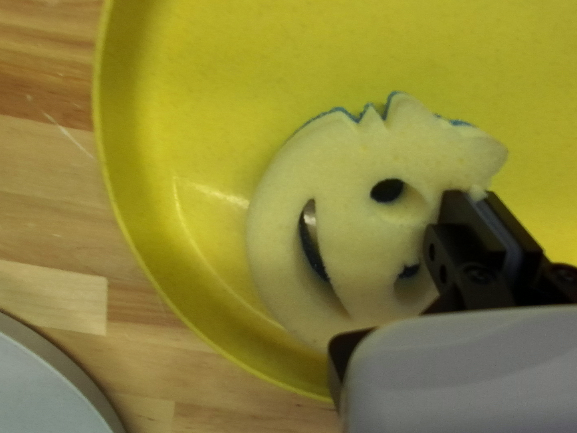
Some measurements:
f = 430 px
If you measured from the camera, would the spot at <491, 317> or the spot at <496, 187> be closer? The spot at <491, 317>.
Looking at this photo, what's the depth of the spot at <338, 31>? 17.5 cm.
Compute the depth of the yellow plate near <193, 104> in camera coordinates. 18.4 cm.
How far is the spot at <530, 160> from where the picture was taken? 18.9 cm.
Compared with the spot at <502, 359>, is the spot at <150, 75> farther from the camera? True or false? True.
